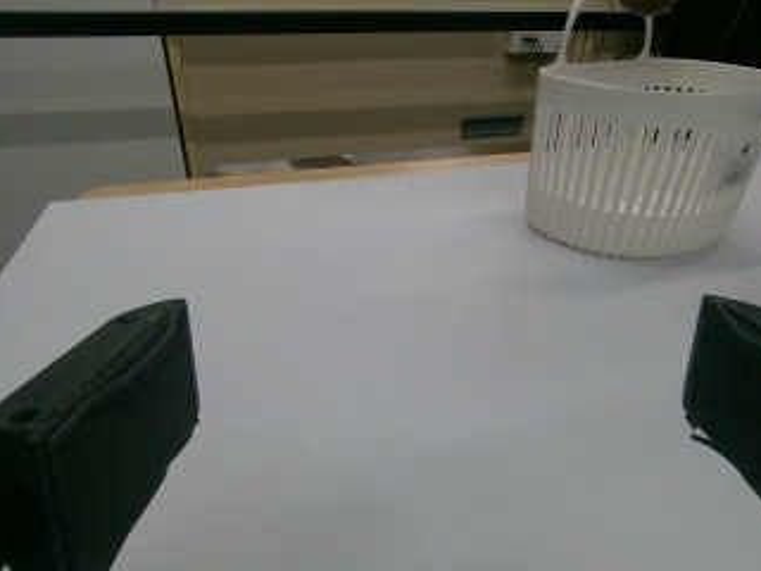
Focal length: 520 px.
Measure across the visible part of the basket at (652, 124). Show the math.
Real size ≈ 13.8 cm
Edges: (537, 101), (745, 190)
Size in pixels = √((745 − 537)² + (190 − 101)²) = 226 px
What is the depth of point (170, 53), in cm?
122.6
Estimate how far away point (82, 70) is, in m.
1.180
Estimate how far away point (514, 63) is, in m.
1.524
